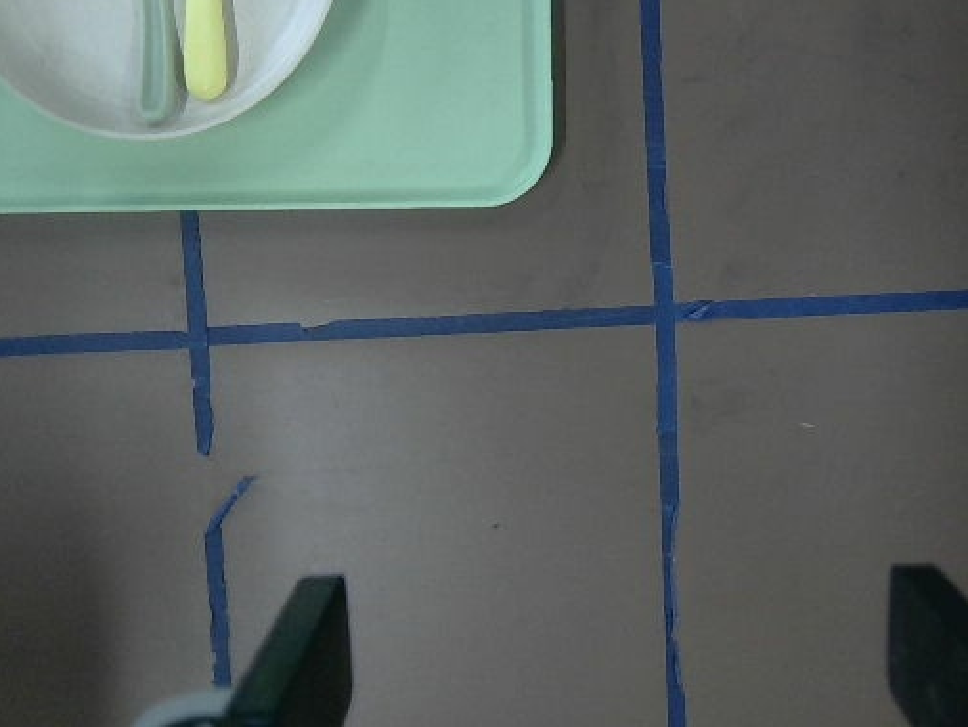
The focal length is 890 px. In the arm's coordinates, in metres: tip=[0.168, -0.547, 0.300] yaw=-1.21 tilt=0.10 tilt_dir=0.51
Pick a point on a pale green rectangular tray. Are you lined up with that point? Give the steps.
Pale green rectangular tray: pixel (418, 102)
Spot straight below the gripper: (584, 377)
Gap right in the image ≈ -0.082 m
Gap up in the image ≈ 0.143 m
Image right, in the arm's axes = (cos(yaw), sin(yaw)) = (cos(-1.21), sin(-1.21)) = (0.353, -0.936)
Image up, in the arm's axes = (-sin(yaw), cos(yaw)) = (0.936, 0.353)
Move = gap right · image right + gap up · image up = -0.082 · (0.353, -0.936) + 0.143 · (0.936, 0.353) = (0.105, 0.127) m
Goal = tip + move = (0.168, -0.547) + (0.105, 0.127) = (0.273, -0.420) m
Distance to move = √(0.105² + 0.127²) = 0.165 m
Lined up (within 0.02 m)? 0.165 ≥ 0.02, so no
